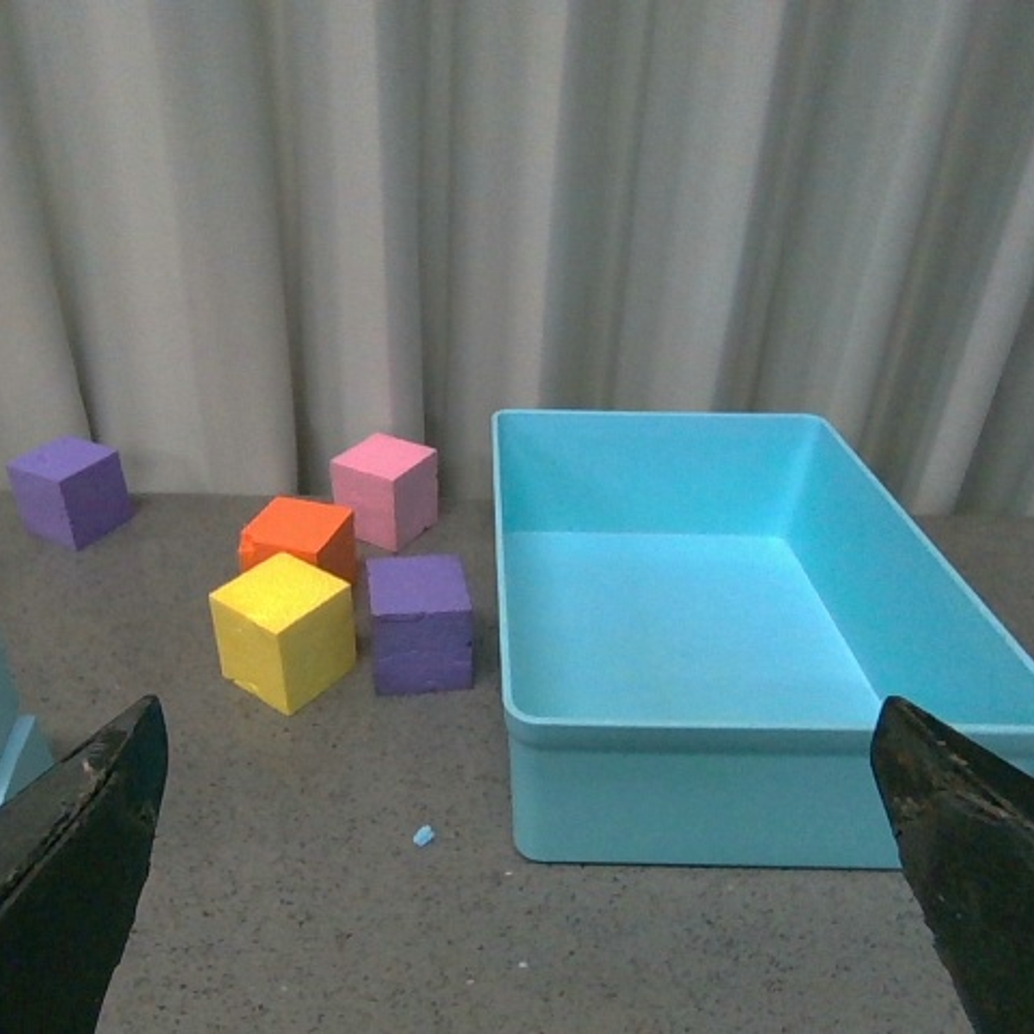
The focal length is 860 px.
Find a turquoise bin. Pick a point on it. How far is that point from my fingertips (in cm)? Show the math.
Where the fingertips would meet: at (499, 720), depth ≈ 10.0 cm
Turquoise bin: at (722, 742), depth ≈ 35.1 cm
Ahead = object depth - fingertip depth = 35.1 - 10.0 = 25.1 cm
Right of the fingertips ≈ 11.1 cm
Down from the fingertips ≈ 6.6 cm
Distance = sqrt(ahead^2 + right^2 + down^2) = sqrt(25.1^2 + 11.1^2 + 6.6^2) = 28.2 cm
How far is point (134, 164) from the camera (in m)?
0.614
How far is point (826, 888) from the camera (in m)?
0.397
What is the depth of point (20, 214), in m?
0.628
